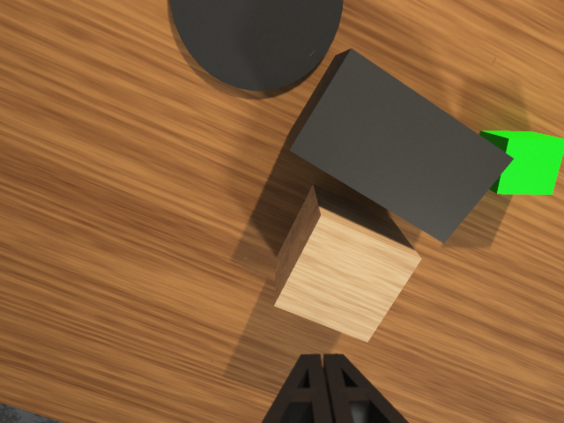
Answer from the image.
[request] Is the pointing axis of your fingers within 0.03 m of the block located at (x=395, y=146)?
[reply] nope
[request] Along the gripper's forward direction, how far do the fingertips have left to the block located at (x=342, y=264)?
[reply] 0.107 m forward.
[request] Is moving up or moving down in the wrist cam view what aims the gripper at the cube located at (x=527, y=162)?
[reply] Up from the camera's view.
[request] Where's the cube located at (x=527, y=162) relative to the claw, left or right?
[reply] For the cube located at (x=527, y=162), it's right.
[request] fingertips to pixel (x=128, y=412) under 0.5 m?
[reply] yep
